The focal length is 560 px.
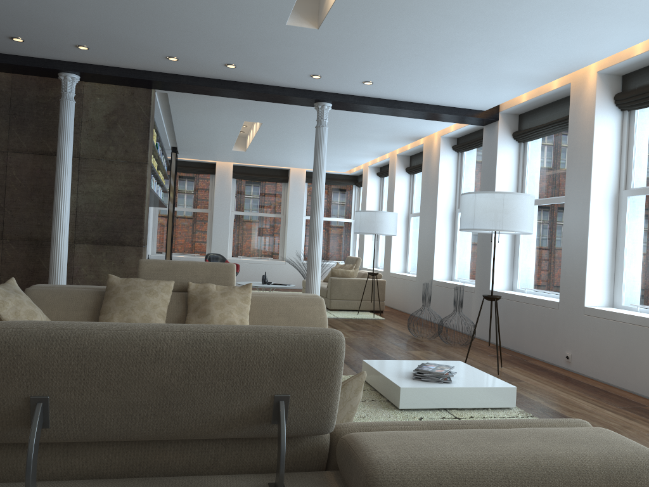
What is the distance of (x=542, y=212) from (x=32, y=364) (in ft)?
21.7

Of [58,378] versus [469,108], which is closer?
[58,378]

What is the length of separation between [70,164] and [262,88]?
2354mm

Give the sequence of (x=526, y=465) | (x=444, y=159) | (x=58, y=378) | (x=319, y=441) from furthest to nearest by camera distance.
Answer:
(x=444, y=159) > (x=319, y=441) > (x=526, y=465) > (x=58, y=378)

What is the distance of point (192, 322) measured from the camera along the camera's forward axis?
4303 mm

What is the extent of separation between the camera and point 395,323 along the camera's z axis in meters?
8.60

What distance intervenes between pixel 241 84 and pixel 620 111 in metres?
4.10

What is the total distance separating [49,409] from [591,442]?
4.05 feet

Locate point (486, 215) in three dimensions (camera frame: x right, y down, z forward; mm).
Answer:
(1516, -264, 5264)

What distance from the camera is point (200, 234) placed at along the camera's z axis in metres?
13.9

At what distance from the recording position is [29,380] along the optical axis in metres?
1.14

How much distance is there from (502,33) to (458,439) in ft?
13.9

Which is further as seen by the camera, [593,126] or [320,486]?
[593,126]

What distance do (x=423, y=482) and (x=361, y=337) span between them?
6.04m

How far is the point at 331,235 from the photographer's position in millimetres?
14614

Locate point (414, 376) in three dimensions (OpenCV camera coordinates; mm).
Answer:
(666, 984, 4145)

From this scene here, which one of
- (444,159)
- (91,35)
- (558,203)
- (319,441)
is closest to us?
(319,441)

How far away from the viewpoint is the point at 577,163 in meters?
5.77

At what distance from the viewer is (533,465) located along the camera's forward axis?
1227 millimetres

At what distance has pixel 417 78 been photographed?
20.0 ft

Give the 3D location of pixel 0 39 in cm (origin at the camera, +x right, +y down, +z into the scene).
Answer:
(-321, -202, 557)

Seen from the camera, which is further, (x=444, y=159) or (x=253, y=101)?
(x=444, y=159)

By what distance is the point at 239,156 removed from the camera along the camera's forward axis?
12518 mm
